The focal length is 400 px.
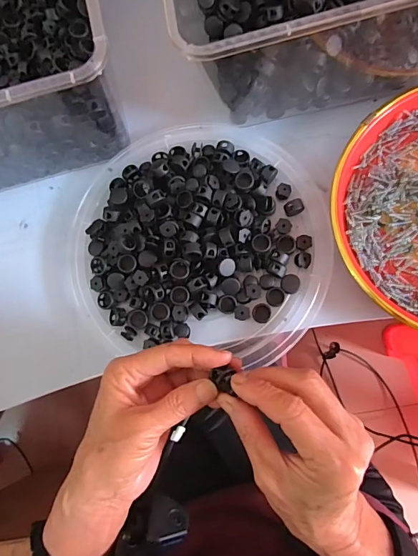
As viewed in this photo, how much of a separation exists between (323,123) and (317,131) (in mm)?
12

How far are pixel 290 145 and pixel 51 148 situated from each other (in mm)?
219

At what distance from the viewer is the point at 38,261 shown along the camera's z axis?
39.2cm

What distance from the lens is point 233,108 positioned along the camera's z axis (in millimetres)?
358

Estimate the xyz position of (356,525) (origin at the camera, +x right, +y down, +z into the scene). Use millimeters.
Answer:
(93, 157, 252)

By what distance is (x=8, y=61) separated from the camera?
0.38 metres

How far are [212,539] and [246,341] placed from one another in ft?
0.60

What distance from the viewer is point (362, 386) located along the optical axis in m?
0.99

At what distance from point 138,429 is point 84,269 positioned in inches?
6.97

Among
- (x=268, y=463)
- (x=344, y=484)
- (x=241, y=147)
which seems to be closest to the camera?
(x=344, y=484)

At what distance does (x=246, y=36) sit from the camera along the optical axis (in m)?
0.25

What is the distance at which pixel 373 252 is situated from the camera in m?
0.34

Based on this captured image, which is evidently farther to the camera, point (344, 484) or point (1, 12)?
point (1, 12)

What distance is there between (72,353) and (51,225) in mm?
128

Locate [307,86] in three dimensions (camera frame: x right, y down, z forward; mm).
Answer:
(81, -157, 327)

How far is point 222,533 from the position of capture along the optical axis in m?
0.36

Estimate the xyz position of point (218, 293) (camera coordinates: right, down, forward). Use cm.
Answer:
(0.9, 1.4, 35.9)

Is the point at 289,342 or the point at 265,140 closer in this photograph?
the point at 289,342

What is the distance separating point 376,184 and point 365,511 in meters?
0.26

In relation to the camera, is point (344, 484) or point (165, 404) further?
point (165, 404)

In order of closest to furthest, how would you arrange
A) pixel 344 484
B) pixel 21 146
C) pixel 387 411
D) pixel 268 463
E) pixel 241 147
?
pixel 344 484 < pixel 268 463 < pixel 21 146 < pixel 241 147 < pixel 387 411

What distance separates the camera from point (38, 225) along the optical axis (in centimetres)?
40.1

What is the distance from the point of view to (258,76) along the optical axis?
0.34m
